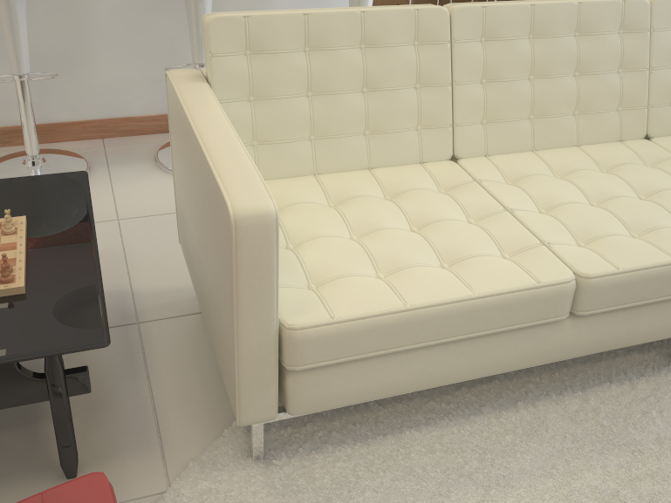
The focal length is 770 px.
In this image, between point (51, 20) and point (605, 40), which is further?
point (51, 20)

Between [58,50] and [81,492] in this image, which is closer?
[81,492]

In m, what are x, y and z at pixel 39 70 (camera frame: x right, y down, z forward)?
(-1.33, -0.82, 3.45)

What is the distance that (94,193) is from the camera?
320cm

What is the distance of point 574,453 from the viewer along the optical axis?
2.04m

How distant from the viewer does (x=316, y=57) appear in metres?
2.31

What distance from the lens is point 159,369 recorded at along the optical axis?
7.47ft

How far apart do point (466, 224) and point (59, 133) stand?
2.25 metres

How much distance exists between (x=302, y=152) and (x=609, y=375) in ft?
3.73

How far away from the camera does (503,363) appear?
6.68 feet

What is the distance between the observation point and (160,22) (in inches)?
138

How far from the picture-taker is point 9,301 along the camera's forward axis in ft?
5.97

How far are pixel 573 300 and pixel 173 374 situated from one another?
114cm

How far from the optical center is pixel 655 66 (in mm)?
2713

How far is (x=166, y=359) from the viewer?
2.32m

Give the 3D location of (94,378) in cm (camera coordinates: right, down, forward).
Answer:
(-68, 36, 223)

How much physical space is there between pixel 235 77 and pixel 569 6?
45.9 inches

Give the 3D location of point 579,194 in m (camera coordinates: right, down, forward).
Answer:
(0.76, -0.18, 2.38)

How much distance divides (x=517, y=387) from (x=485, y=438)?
24 cm

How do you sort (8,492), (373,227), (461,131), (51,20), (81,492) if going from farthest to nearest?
1. (51,20)
2. (461,131)
3. (373,227)
4. (8,492)
5. (81,492)

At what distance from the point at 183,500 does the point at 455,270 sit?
2.83 ft

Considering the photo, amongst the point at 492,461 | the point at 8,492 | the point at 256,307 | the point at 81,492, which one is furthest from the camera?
the point at 492,461

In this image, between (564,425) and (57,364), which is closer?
(57,364)
